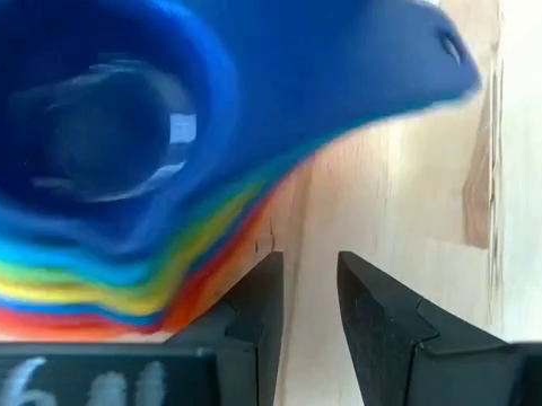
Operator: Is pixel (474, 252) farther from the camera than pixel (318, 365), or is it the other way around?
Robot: pixel (474, 252)
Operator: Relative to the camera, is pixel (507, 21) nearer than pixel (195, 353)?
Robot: no
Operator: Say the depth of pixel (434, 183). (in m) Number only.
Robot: 0.161
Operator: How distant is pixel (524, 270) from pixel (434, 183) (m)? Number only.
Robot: 0.055
